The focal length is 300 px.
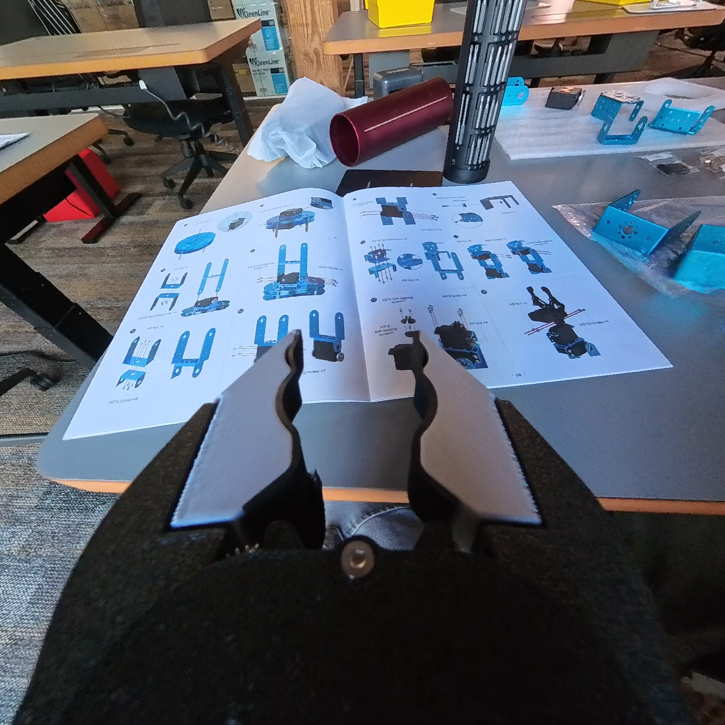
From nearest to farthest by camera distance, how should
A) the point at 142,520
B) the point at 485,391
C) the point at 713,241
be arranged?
the point at 142,520, the point at 485,391, the point at 713,241

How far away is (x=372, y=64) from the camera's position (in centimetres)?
104.9

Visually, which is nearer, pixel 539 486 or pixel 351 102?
pixel 539 486

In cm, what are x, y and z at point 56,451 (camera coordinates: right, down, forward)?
(-20.1, 5.9, 20.0)

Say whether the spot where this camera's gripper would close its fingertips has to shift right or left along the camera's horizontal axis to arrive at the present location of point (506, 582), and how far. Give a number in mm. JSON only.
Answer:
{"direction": "right", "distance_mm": 23}

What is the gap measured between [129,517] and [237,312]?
21.4cm

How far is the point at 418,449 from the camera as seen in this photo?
0.078 metres

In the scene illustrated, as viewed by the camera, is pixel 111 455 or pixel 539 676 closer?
pixel 539 676

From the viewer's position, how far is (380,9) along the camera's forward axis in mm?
1035

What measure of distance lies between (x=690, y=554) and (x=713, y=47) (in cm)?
409.2

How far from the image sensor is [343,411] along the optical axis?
0.204 meters

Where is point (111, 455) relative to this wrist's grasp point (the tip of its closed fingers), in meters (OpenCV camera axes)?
(-0.161, 0.074, 0.043)

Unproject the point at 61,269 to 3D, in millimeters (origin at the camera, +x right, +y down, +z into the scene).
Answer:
(-1636, -506, 1654)

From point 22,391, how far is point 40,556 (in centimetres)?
68.7

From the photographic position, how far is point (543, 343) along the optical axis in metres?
0.227

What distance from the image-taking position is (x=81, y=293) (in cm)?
152.3

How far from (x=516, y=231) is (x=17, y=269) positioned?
0.839 m

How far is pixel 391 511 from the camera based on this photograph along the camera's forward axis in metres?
0.333

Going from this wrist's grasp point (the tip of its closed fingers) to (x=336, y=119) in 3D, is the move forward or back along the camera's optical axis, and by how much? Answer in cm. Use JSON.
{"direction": "forward", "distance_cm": 25.1}

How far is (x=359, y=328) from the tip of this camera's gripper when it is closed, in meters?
0.089

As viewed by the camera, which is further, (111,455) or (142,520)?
(111,455)

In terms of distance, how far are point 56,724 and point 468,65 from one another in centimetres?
45.8

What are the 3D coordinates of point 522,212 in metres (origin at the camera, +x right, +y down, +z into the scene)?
(0.177, -0.166, 0.335)

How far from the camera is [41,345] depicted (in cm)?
131.9

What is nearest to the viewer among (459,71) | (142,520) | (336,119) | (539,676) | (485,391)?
(539,676)

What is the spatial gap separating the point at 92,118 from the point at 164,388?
802 millimetres

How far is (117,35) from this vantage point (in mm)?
1397
